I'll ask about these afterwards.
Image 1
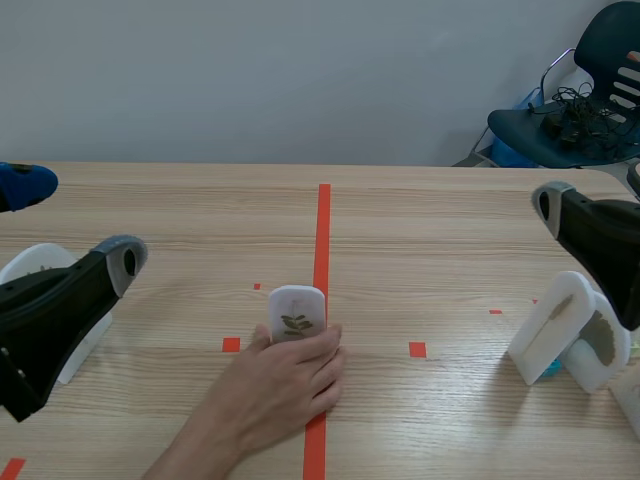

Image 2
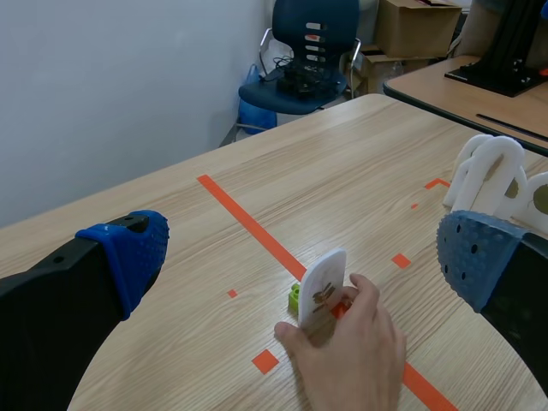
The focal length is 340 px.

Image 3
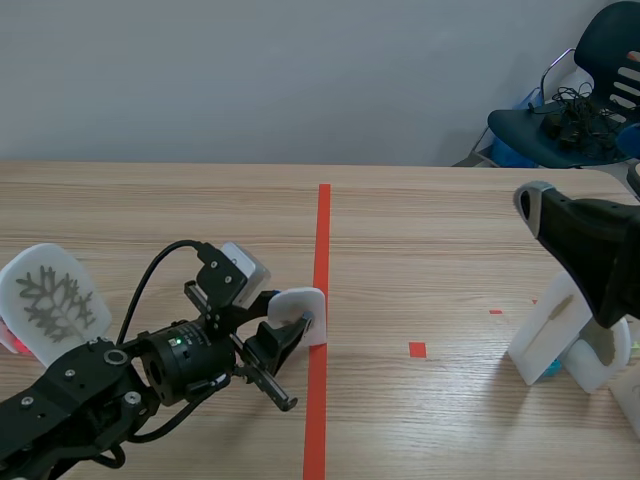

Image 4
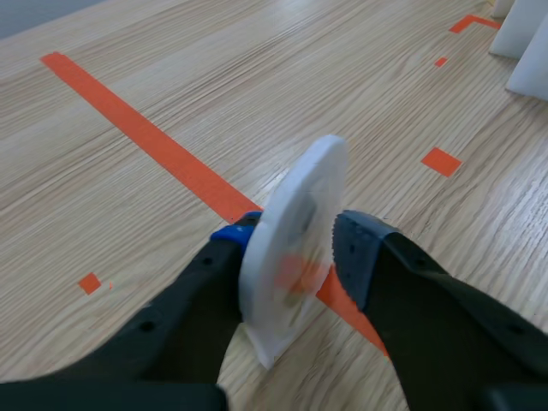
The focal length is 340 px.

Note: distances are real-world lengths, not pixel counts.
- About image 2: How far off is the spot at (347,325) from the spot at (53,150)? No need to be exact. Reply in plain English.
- Straight line: 85 cm.
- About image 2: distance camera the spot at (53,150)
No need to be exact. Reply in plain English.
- I'd estimate 82 cm.
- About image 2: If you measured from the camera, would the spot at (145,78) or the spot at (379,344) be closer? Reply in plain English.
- The spot at (379,344), it seems.
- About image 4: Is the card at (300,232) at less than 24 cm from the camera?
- yes
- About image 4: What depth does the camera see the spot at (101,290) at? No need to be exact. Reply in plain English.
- Around 17 cm.
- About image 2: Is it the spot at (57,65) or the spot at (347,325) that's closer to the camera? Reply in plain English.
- The spot at (347,325) is closer.
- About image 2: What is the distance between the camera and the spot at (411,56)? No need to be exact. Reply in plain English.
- Somewhere near 238 cm.
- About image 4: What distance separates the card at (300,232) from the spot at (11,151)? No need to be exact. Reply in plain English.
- Looks like 23 cm.
